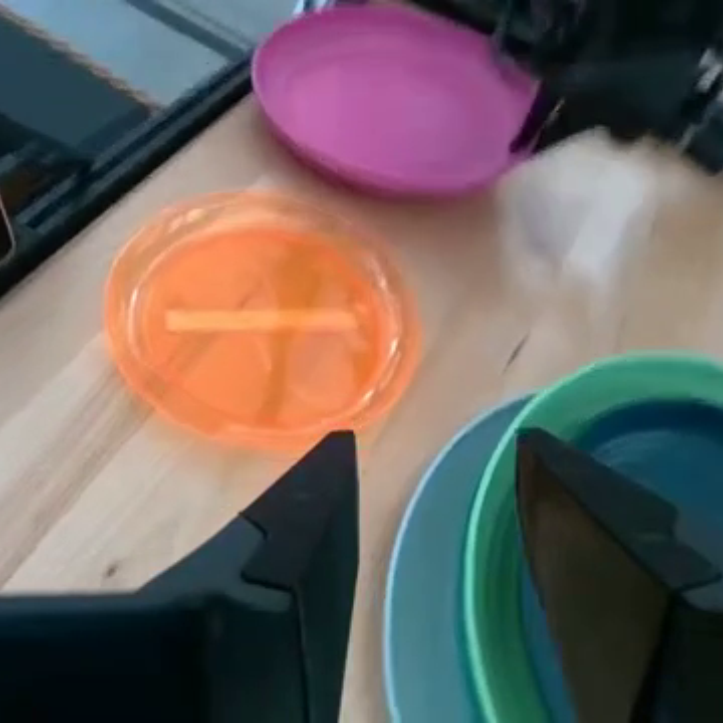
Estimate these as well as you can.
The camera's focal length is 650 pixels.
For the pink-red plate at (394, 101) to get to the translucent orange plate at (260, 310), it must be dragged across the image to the left.
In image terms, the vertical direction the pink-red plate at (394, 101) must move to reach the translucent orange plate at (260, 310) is down.
